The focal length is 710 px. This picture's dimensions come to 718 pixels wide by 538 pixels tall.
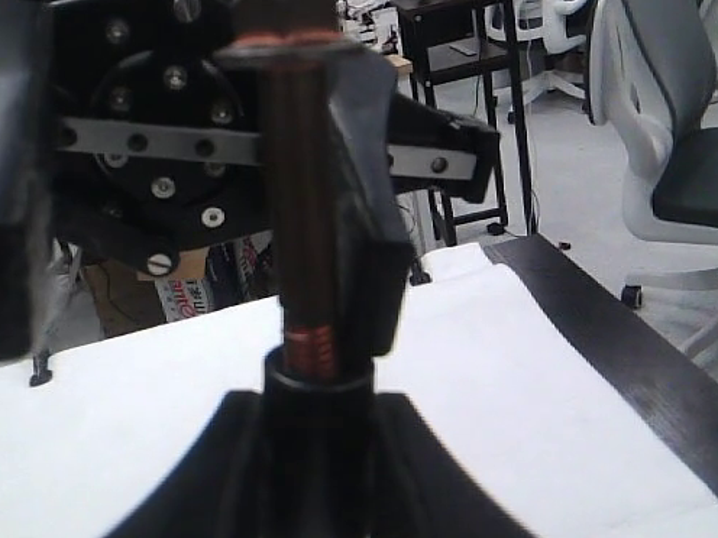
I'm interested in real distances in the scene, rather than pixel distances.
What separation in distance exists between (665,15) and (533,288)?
104.4cm

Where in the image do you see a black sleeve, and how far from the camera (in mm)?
(317, 464), 106 mm

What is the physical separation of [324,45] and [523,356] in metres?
0.540

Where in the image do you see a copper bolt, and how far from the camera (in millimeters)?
[297,178], 98 millimeters

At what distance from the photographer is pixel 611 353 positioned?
0.591 meters

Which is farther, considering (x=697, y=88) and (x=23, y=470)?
(x=697, y=88)

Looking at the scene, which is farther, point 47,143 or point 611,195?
point 611,195

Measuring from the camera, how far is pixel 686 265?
83.85 inches

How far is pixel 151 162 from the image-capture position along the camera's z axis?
0.537ft

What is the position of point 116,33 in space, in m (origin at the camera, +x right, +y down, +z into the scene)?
(-0.052, -0.051, 0.151)

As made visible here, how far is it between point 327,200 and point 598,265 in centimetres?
225.7

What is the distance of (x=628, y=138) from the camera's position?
150.9cm

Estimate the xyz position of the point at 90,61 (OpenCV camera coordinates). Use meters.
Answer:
(-0.059, -0.045, 0.152)

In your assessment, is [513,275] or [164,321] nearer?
[513,275]

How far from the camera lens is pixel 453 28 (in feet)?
6.880

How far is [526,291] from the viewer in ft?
2.280

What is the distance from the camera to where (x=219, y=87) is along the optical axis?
0.160 m

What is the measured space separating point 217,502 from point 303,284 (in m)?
0.033

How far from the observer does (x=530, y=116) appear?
3688 millimetres
